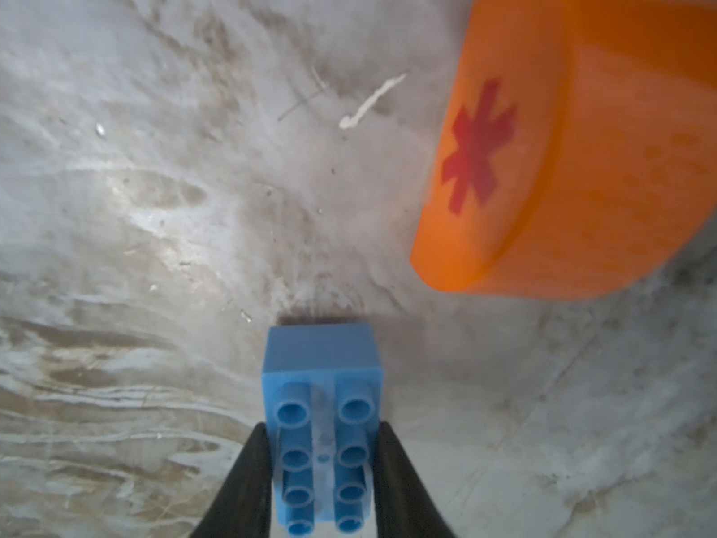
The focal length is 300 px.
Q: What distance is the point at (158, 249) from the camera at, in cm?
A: That's 7.9 cm.
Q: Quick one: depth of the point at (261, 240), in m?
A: Maybe 0.083 m.
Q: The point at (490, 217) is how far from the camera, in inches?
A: Around 2.3 in.
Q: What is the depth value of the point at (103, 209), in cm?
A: It's about 7.2 cm away.
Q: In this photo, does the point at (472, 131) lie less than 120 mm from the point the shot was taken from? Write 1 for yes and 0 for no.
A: 1
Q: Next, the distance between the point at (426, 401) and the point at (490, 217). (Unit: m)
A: Looks like 0.086 m.
